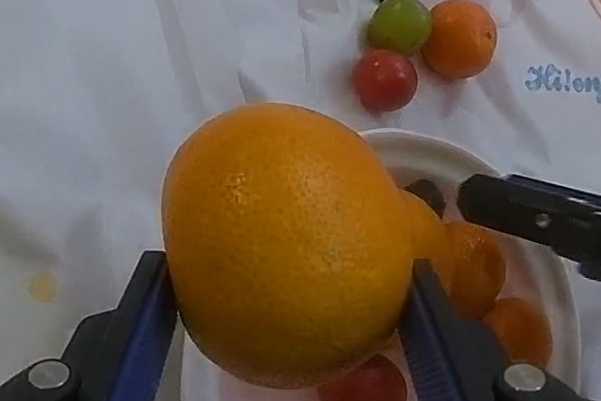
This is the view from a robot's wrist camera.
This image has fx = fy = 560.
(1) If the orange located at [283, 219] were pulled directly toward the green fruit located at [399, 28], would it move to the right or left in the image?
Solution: right
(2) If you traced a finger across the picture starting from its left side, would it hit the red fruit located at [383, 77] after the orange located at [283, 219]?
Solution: yes
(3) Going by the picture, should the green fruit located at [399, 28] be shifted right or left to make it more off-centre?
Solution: right
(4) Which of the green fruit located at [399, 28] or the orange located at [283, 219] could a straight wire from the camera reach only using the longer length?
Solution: the green fruit
